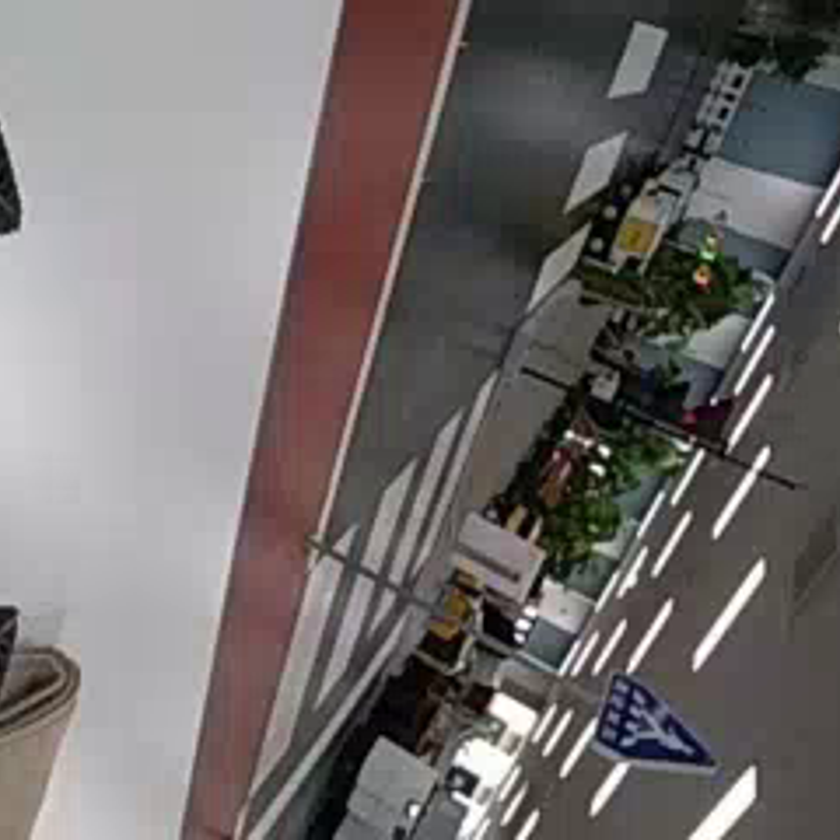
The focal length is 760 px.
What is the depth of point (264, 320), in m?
0.55
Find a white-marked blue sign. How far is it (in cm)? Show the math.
Location: (628, 722)
Edge pixels: (600, 711), (706, 746)
Span in the image = sqrt((706 - 600)**2 + (746 - 711)**2) = 112 px
Physical span ~ 47.8 cm
Distance = focal length * physical span / span in the image = 760 * 47.8 / 112 = 324.4 cm
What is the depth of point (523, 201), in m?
4.68
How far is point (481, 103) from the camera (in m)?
3.26
